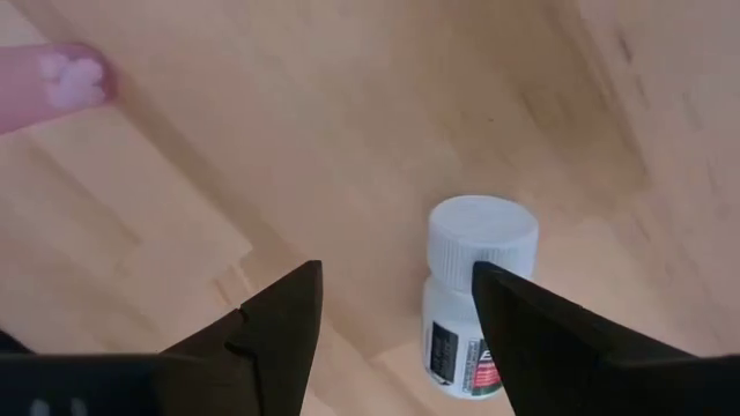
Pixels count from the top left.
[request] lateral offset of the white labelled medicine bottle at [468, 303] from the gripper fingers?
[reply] 21 millimetres to the right
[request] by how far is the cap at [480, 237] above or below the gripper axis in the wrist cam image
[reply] 10 millimetres up
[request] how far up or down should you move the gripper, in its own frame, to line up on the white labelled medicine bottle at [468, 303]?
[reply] 12 millimetres down
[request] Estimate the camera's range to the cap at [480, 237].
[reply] roughly 110 millimetres
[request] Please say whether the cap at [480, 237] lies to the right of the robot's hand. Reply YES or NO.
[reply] YES
